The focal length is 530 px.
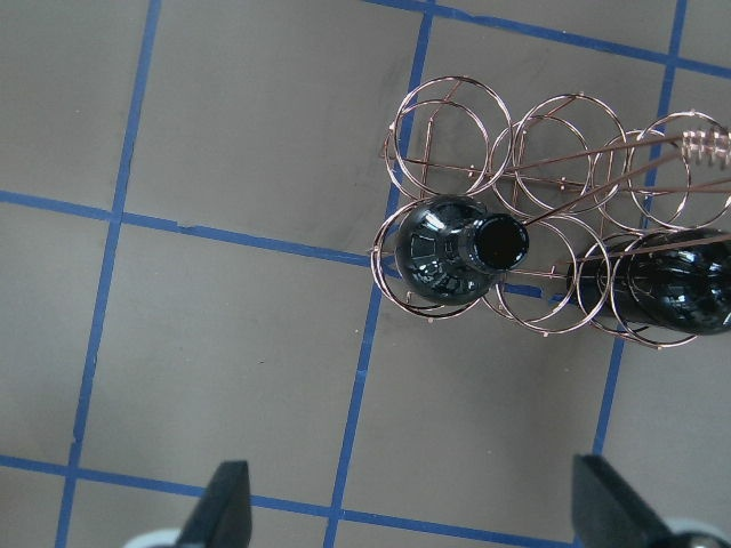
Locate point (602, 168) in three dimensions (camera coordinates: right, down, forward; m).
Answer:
(0.216, -0.096, 0.495)

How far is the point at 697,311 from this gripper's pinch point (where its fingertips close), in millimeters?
261

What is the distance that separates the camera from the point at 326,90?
1.577ft

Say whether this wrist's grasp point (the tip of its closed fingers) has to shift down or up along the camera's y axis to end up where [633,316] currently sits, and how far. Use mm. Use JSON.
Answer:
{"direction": "up", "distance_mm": 26}

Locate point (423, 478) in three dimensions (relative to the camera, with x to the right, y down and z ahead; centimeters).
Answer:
(4.8, 19.7, 49.8)

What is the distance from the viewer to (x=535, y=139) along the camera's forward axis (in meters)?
0.492

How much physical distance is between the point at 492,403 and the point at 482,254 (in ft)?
0.986

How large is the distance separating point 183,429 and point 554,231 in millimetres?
383

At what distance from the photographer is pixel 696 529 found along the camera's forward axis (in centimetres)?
51.2

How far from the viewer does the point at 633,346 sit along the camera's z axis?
0.502m

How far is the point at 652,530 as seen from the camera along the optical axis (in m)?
0.109

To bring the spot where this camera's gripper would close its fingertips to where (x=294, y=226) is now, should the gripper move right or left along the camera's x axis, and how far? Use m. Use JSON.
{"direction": "left", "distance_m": 0.083}

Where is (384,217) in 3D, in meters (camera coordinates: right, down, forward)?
(0.011, -0.049, 0.488)

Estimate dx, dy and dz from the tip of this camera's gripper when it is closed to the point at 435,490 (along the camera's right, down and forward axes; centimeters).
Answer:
(4.9, 14.8, 33.9)

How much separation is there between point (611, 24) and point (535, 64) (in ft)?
0.269

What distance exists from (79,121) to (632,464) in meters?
0.606

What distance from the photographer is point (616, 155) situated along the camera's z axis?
49.5 centimetres

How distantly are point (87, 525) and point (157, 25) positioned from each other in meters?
0.462

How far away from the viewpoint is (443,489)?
0.499 m

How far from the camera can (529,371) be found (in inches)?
19.63

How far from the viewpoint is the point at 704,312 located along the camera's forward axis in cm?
33.0

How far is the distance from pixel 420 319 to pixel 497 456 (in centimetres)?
15.0
